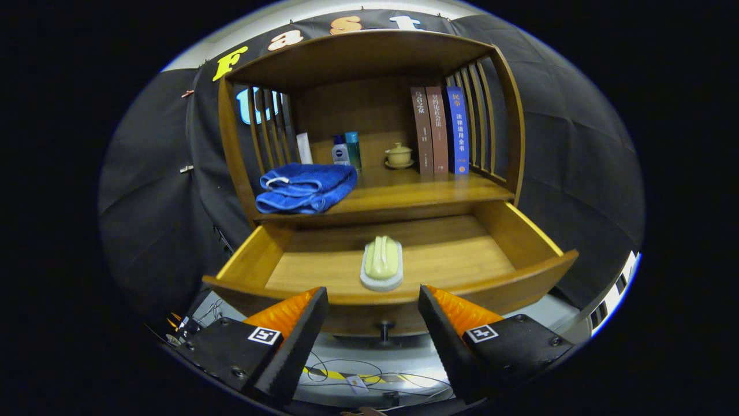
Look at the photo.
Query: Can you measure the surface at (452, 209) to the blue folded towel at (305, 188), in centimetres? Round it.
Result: The Euclidean distance from the surface at (452, 209) to the blue folded towel at (305, 188) measures 34 centimetres.
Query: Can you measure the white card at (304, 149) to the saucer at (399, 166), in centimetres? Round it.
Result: The Euclidean distance from the white card at (304, 149) to the saucer at (399, 166) measures 29 centimetres.
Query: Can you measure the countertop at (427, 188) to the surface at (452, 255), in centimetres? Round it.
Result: The Euclidean distance from the countertop at (427, 188) to the surface at (452, 255) measures 16 centimetres.
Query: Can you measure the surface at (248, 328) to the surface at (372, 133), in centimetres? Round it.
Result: The Euclidean distance from the surface at (248, 328) to the surface at (372, 133) measures 61 centimetres.
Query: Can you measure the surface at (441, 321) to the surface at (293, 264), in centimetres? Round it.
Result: The Euclidean distance from the surface at (441, 321) to the surface at (293, 264) measures 36 centimetres.
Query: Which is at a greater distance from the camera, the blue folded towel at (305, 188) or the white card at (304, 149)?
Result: Of the blue folded towel at (305, 188) and the white card at (304, 149), the one farther from the camera is the white card.
